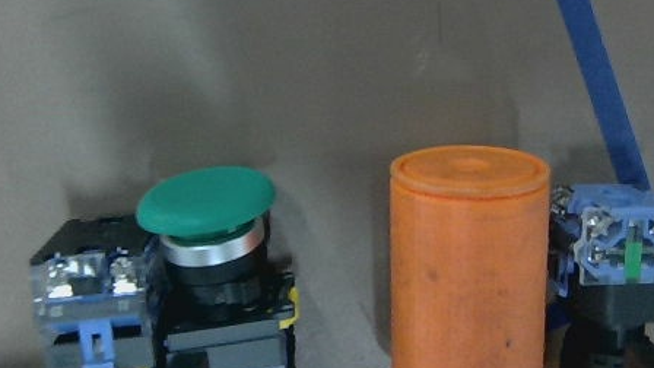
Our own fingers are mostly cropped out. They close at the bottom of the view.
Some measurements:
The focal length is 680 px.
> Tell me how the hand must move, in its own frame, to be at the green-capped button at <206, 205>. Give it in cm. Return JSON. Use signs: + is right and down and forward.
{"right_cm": -5.6, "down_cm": -3.0, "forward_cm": 3.4}
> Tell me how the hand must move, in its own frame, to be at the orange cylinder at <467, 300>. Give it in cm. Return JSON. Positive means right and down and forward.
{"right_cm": 1.8, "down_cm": -0.4, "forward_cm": 3.0}
